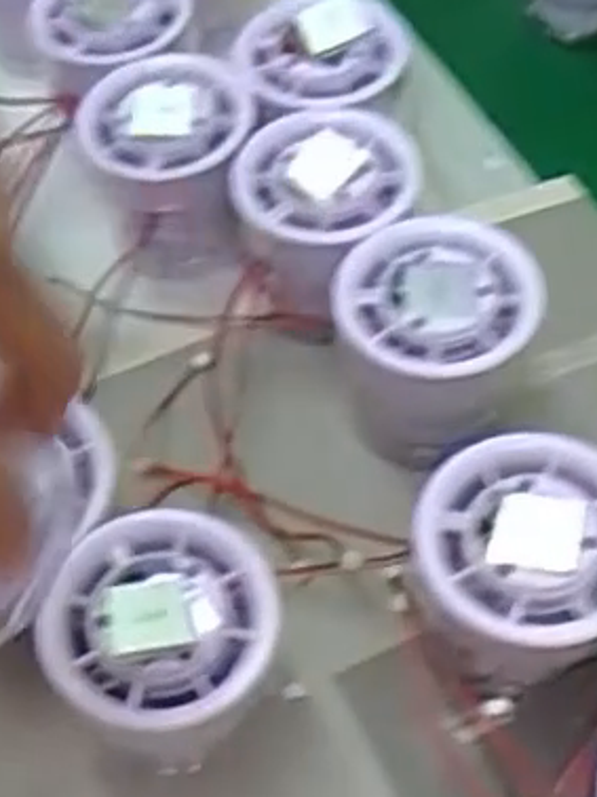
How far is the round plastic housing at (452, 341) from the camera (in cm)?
38.0
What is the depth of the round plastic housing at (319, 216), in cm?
41.1
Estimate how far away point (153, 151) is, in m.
0.403
